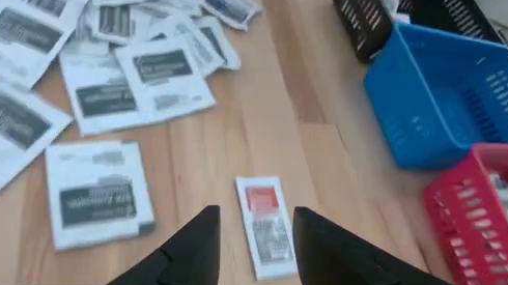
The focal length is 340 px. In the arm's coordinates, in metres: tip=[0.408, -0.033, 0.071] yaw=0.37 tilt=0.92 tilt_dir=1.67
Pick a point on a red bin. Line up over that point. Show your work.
Red bin: at (505, 218)
Where the gripper would land: (190, 270)
Offset right in the picture ~ 0.179 m
Offset up in the picture ~ 0.033 m
Picture right, in the arm's axes = (cos(yaw), sin(yaw)) = (cos(0.37), sin(0.37)) = (0.932, 0.362)
Picture up, in the arm's axes = (-sin(yaw), cos(yaw)) = (-0.362, 0.932)
Move = offset right * picture right + offset up * picture up = 0.179 * (0.932, 0.362) + 0.033 * (-0.362, 0.932) = (0.155, 0.096) m
Target = tip + move = (0.408, -0.033) + (0.155, 0.096) = (0.563, 0.063) m
Distance to move = sqrt(0.155**2 + 0.096**2) = 0.182 m
Lined up already (within 0.02 m)? 0.182 >= 0.02, so no
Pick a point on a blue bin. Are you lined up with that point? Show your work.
Blue bin: at (454, 92)
Where the gripper would land: (190, 270)
Offset right in the picture ~ 0.267 m
Offset up in the picture ~ 0.197 m
Picture right, in the arm's axes = (cos(yaw), sin(yaw)) = (cos(0.37), sin(0.37)) = (0.932, 0.362)
Picture up, in the arm's axes = (-sin(yaw), cos(yaw)) = (-0.362, 0.932)
Move = offset right * picture right + offset up * picture up = 0.267 * (0.932, 0.362) + 0.197 * (-0.362, 0.932) = (0.178, 0.280) m
Target = tip + move = (0.408, -0.033) + (0.178, 0.280) = (0.586, 0.247) m
Distance to move = sqrt(0.178**2 + 0.280**2) = 0.332 m
Lined up (within 0.02 m)? 0.332 >= 0.02, so no
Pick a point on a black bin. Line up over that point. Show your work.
Black bin: at (402, 4)
Where the gripper would land: (190, 270)
Offset right in the picture ~ 0.225 m
Offset up in the picture ~ 0.307 m
Picture right, in the arm's axes = (cos(yaw), sin(yaw)) = (cos(0.37), sin(0.37)) = (0.932, 0.362)
Picture up, in the arm's axes = (-sin(yaw), cos(yaw)) = (-0.362, 0.932)
Move = offset right * picture right + offset up * picture up = 0.225 * (0.932, 0.362) + 0.307 * (-0.362, 0.932) = (0.099, 0.368) m
Target = tip + move = (0.408, -0.033) + (0.099, 0.368) = (0.507, 0.335) m
Distance to move = sqrt(0.099**2 + 0.368**2) = 0.381 m
Lined up already (within 0.02 m)? 0.381 >= 0.02, so no
